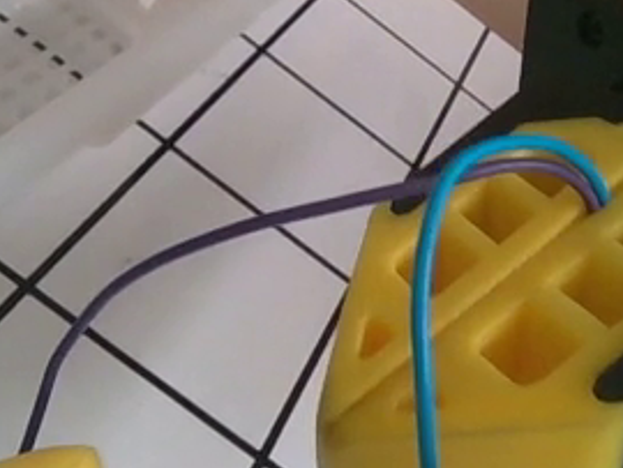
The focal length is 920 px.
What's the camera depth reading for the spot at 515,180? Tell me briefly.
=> 134 millimetres, roughly.
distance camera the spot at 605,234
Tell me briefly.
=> That's 123 millimetres.
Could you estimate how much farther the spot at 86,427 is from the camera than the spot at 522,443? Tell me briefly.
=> That's about 188 millimetres.
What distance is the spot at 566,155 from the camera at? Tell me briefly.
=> I'd say 127 millimetres.
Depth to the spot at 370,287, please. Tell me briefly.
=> 131 millimetres, roughly.
